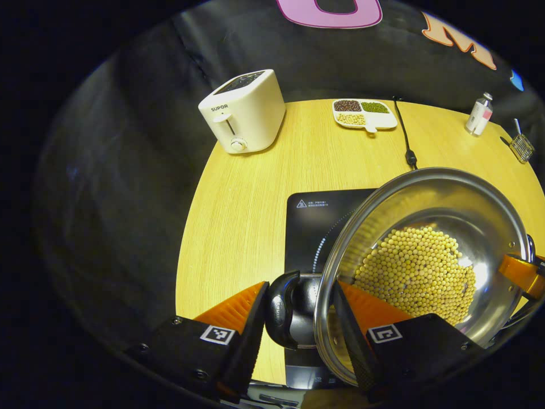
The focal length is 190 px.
[INFO] the wooden table at column 234, row 193 range from camera: 34.9 centimeters
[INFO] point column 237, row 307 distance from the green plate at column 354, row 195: not found
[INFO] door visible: no
[INFO] true distance the toaster at column 242, row 111 to point column 434, row 268: 38.5 centimeters
[INFO] estimated depth of point column 398, row 289: 13.4 centimeters
